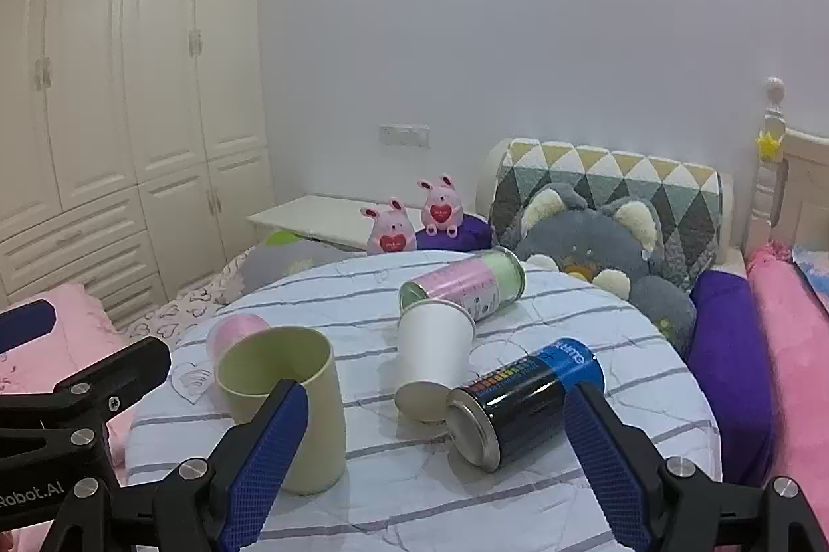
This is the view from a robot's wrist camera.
gripper opening for the white paper cup seen at (435, 330) (cm): 5.5
the white paper cup seen at (435, 330) distance from viewpoint (cm): 33.0
the white paper cup seen at (435, 330) size along longest axis (cm): 10.3
